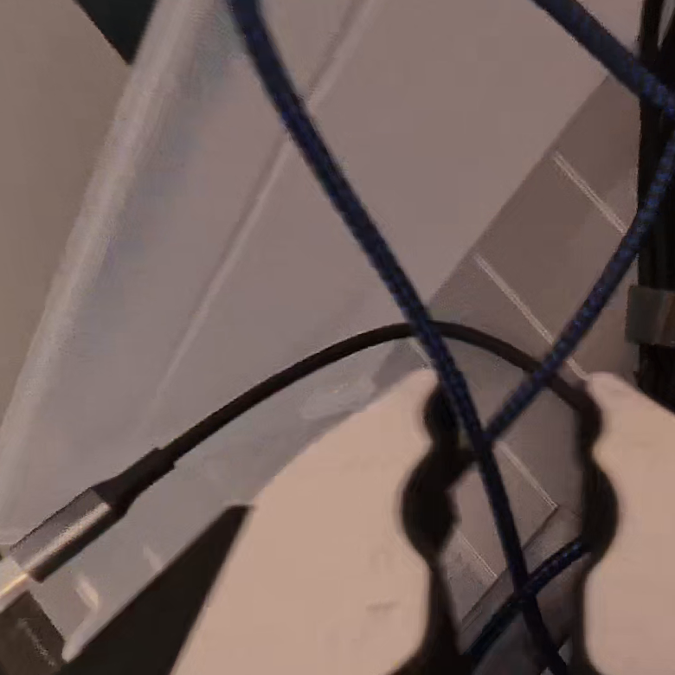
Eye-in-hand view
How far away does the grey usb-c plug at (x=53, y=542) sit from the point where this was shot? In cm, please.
17.0 cm

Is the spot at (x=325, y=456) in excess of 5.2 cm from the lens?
Yes

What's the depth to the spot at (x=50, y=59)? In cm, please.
30.6 cm

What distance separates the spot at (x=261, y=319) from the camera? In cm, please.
17.2 cm

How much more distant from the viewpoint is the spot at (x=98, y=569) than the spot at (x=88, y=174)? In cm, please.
4.9 cm

